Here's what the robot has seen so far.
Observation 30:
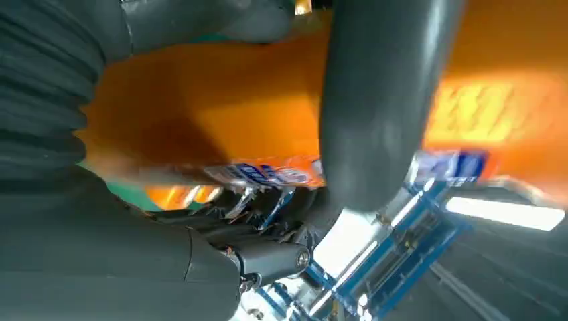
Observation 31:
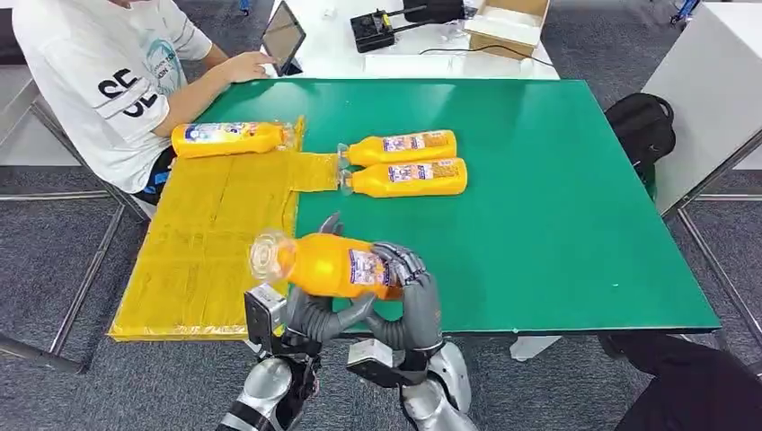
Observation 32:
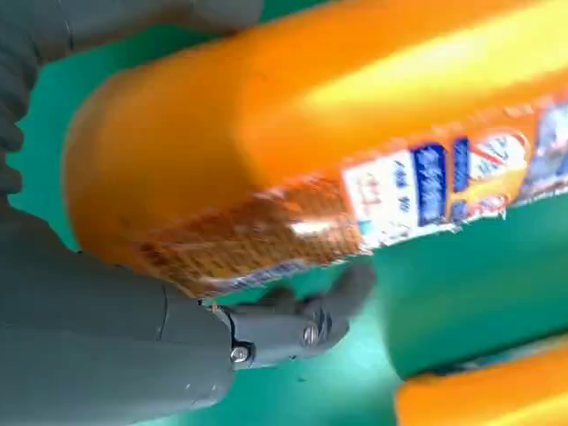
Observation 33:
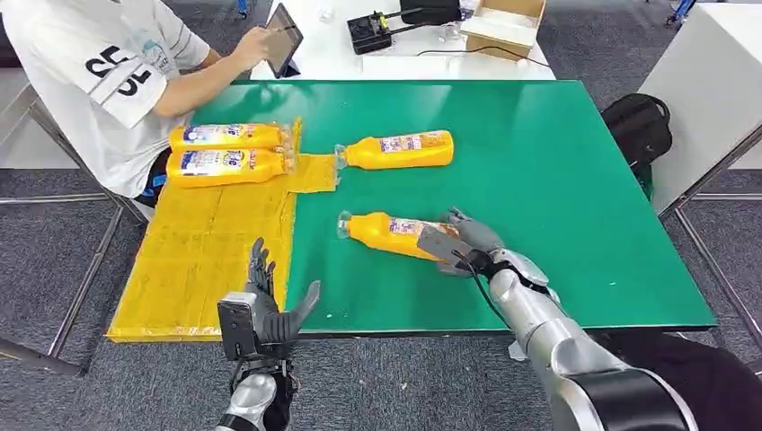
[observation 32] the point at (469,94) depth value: 0.4 feet
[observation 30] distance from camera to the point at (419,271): 8.4 feet
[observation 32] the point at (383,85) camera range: 0.4 feet
